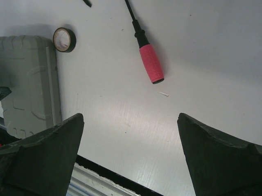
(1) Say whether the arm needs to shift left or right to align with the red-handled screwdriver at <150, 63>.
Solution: right
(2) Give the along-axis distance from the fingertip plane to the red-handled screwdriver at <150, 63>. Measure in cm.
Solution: 9.7
